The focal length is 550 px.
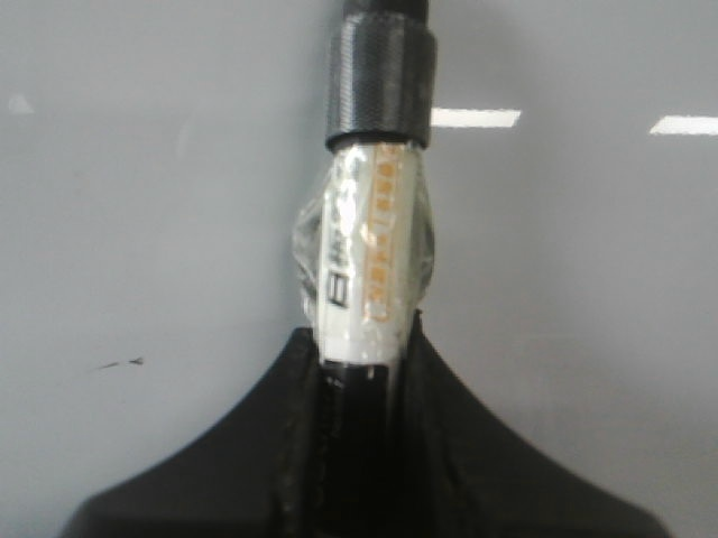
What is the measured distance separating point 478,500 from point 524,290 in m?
0.083

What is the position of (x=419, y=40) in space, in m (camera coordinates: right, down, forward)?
(0.011, -0.038, 0.104)

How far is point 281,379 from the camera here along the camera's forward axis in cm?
9.4

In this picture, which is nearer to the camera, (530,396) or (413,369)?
(413,369)

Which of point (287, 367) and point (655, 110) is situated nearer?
point (287, 367)

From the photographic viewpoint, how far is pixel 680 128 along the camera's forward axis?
0.135 metres

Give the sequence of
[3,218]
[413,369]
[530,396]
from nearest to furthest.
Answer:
[413,369], [3,218], [530,396]

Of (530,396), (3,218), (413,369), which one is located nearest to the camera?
(413,369)

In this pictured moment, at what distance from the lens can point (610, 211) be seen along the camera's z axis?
0.136m

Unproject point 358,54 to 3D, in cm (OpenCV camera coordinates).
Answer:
(0.0, -3.5, 10.3)

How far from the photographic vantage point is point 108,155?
0.394 ft

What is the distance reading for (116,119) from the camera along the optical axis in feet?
0.391

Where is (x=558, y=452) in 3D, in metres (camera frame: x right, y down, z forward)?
(0.051, 0.054, 0.144)

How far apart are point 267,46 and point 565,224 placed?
0.267 ft

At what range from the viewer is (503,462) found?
0.230ft

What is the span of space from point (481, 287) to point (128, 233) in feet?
0.273

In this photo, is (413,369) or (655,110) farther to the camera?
(655,110)

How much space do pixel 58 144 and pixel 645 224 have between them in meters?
0.137

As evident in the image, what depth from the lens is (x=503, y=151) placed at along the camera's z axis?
13.0 centimetres

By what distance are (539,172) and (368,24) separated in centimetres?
5.6

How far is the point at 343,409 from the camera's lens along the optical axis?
0.322 ft

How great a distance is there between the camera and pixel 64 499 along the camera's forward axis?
0.426ft

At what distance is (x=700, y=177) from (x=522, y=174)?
46mm
